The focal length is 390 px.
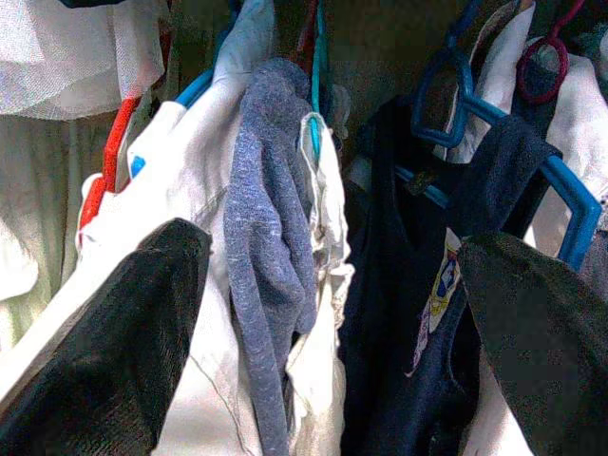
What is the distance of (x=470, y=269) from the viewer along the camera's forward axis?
3.85 inches

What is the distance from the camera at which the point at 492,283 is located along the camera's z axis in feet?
0.286

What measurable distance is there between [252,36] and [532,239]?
226 millimetres

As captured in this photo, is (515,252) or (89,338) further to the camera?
(515,252)

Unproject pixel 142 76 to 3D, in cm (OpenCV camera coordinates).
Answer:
(-9.3, -8.4, 21.9)

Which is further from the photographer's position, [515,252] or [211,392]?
[211,392]

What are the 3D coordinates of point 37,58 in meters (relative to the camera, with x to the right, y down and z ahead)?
(-0.132, -0.082, 0.190)

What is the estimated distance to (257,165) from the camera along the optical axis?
0.563ft

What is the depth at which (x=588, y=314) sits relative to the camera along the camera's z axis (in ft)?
0.207

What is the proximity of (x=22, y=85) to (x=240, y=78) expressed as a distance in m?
0.119

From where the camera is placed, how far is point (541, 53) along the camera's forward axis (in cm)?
30.0

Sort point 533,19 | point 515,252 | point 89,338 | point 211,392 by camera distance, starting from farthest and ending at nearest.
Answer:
point 533,19, point 211,392, point 515,252, point 89,338

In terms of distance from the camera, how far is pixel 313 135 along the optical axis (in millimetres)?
197

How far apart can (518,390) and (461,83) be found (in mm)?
266

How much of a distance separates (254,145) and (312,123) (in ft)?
0.132

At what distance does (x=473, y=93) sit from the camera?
0.287 m

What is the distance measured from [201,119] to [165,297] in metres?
0.157

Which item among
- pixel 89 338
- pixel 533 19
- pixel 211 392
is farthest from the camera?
pixel 533 19

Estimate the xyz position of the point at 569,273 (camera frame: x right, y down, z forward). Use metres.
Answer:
(0.050, 0.009, 0.072)

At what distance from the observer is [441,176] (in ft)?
1.079

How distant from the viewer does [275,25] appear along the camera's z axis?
295 mm

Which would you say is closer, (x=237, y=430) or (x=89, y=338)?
(x=89, y=338)

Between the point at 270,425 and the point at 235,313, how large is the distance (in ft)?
0.219
